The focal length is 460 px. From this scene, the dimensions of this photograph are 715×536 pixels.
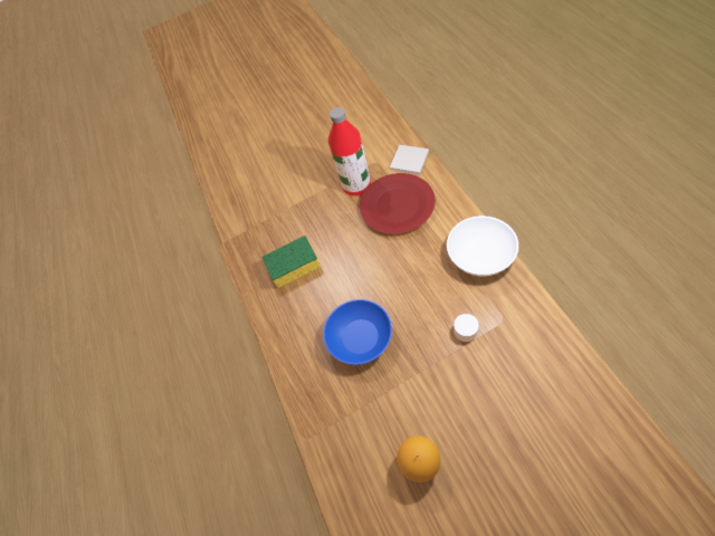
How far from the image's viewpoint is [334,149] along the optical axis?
955mm

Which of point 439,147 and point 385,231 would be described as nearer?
point 385,231

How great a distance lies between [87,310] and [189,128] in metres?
1.240

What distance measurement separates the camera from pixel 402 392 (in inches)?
32.68

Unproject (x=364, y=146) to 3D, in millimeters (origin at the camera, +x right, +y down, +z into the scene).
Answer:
(18, -304, 1153)

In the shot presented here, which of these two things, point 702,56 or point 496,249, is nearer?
point 496,249

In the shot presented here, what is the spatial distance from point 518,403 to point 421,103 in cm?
194.2

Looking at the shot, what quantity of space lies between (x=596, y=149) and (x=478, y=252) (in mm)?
1467

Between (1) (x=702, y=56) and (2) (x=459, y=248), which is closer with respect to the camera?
(2) (x=459, y=248)

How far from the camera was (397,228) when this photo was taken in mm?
996

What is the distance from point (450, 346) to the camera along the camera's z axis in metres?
0.856

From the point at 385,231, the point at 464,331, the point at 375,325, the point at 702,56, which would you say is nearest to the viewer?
the point at 464,331

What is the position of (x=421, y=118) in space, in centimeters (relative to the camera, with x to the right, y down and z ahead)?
(32.6, -75.8, 233.5)

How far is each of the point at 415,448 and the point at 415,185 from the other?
575mm

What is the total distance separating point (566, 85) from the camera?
7.464 feet

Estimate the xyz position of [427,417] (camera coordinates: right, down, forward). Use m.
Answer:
(0.122, 0.260, 0.801)

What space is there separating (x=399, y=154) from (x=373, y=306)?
0.413 meters

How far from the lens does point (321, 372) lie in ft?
2.872

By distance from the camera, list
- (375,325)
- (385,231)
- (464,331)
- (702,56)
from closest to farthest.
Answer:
(464,331) < (375,325) < (385,231) < (702,56)

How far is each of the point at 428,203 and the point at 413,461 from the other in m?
0.540

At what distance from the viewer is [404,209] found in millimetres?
1028

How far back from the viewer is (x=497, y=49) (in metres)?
2.497

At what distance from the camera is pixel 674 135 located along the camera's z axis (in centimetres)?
201.3
